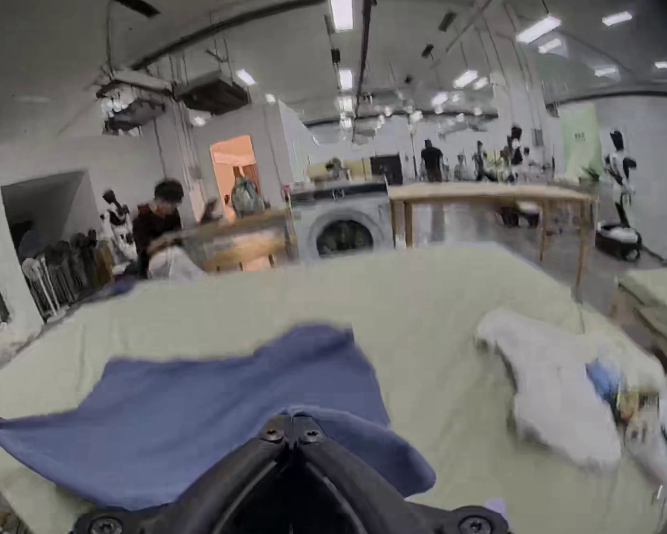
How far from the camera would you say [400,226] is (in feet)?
5.392

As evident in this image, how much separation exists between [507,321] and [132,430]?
732mm

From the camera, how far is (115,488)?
200mm

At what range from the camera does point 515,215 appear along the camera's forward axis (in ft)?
11.268

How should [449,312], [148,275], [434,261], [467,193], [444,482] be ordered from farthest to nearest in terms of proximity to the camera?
1. [148,275]
2. [467,193]
3. [434,261]
4. [449,312]
5. [444,482]

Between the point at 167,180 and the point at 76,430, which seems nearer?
the point at 76,430

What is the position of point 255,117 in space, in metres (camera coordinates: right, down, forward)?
(-1.723, -3.672, 5.699)

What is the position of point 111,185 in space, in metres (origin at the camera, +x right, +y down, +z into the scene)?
(-4.326, -1.846, 4.001)

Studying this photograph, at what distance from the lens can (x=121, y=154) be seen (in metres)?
4.237

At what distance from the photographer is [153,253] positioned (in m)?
1.712

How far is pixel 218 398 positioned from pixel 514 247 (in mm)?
3481

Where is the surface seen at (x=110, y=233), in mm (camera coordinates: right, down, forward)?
(-3203, -608, 2986)

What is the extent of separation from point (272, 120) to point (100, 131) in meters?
4.013

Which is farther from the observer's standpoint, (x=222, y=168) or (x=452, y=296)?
(x=222, y=168)

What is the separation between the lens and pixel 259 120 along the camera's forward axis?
5.723 meters

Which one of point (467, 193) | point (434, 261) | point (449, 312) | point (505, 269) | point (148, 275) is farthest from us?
point (148, 275)

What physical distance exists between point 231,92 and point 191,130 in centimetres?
170.1

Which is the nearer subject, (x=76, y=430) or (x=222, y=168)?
(x=76, y=430)

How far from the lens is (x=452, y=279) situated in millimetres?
749

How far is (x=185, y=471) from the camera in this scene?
0.840 feet

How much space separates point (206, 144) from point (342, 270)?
668.3cm

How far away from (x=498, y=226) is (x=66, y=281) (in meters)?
7.452

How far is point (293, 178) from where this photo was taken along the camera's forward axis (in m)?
6.231
